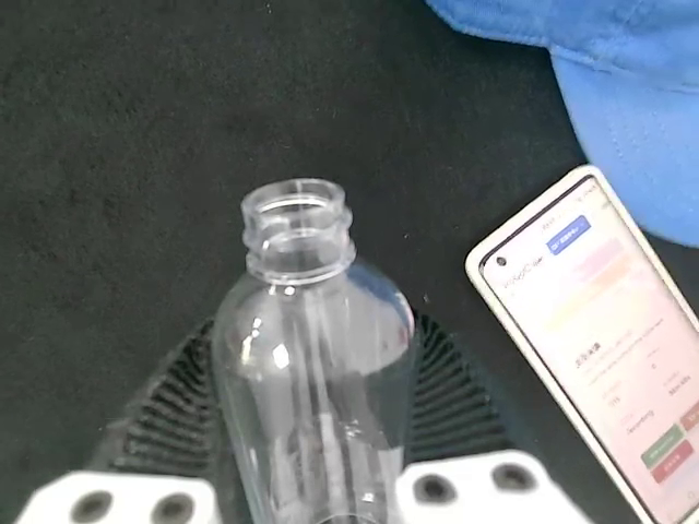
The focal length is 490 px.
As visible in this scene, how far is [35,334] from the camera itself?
180mm

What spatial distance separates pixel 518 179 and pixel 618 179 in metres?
0.05

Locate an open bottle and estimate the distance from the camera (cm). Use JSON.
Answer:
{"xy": [311, 371], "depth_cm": 10.8}

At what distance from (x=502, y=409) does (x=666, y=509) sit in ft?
0.62

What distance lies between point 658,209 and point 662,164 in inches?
0.77

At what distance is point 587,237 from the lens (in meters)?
0.21

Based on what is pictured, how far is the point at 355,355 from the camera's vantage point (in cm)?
10.9

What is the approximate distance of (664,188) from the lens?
21.8 cm

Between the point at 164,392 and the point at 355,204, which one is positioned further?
the point at 355,204

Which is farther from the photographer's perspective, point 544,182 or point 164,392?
point 544,182

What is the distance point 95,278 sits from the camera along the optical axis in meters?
0.18

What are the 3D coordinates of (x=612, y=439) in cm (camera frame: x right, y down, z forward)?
(11.7, 7.8, 21.5)

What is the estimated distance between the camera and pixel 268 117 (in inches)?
7.58

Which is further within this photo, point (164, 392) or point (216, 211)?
point (216, 211)

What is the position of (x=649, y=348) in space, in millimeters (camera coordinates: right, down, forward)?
(135, 40, 217)

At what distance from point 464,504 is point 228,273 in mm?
133

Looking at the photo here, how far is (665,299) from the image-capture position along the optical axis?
0.718 ft

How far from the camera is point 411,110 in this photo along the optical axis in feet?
0.66
